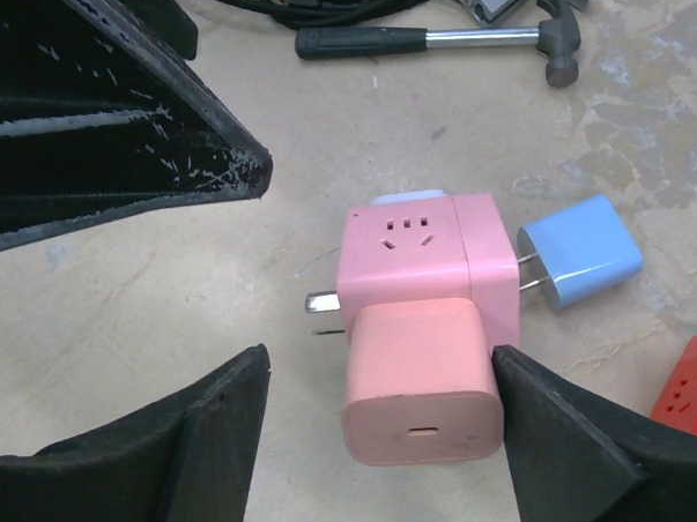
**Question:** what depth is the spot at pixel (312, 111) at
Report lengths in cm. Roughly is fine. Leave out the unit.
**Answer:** 30

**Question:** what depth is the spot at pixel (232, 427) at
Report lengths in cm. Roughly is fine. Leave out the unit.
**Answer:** 11

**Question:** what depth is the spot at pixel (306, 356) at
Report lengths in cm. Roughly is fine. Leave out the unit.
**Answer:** 26

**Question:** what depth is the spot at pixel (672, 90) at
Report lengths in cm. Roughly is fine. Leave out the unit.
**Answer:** 26

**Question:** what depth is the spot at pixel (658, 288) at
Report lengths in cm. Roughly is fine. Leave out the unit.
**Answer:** 23

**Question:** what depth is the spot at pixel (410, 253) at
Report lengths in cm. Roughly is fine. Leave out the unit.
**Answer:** 17

